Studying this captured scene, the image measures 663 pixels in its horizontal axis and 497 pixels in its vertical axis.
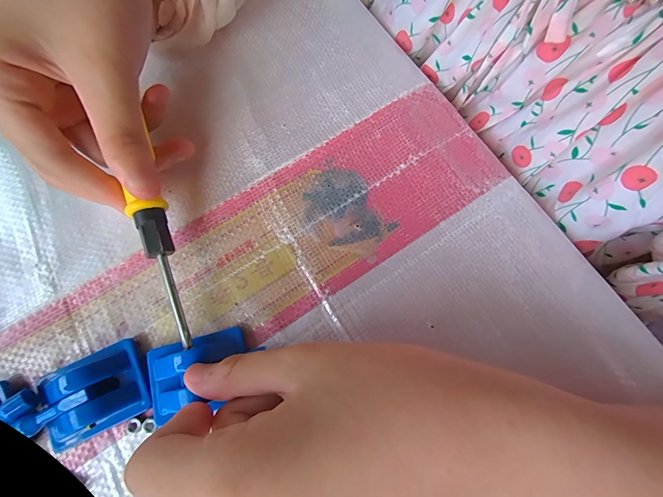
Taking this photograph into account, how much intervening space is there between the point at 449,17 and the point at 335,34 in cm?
6.8

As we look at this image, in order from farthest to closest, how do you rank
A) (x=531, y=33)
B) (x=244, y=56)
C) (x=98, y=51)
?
(x=244, y=56) > (x=531, y=33) > (x=98, y=51)

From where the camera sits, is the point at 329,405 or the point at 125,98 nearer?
the point at 329,405

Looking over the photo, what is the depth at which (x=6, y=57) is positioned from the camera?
0.376ft

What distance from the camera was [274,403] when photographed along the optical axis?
0.122m

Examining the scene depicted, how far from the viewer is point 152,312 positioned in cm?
15.9

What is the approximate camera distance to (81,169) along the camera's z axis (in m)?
0.137

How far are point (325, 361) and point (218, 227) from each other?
9.7 cm

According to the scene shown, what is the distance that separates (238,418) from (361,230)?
103 millimetres

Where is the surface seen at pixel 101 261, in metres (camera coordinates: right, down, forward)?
(-0.119, 0.007, 0.165)

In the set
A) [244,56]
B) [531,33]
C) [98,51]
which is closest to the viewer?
[98,51]

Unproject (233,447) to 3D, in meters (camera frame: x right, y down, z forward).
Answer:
(-0.027, 0.055, 0.088)

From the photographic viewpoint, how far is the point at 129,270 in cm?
16.3

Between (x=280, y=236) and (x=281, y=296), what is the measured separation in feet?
0.102

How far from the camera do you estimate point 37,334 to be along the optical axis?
6.06 inches

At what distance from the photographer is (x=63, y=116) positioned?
0.481ft

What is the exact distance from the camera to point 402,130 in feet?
0.599

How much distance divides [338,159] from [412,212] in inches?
2.00

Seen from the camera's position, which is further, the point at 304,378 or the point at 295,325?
the point at 295,325

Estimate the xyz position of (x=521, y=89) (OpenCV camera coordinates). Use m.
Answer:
(0.102, -0.086, 0.172)

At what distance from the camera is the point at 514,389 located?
0.104 meters

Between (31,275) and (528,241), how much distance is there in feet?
0.843
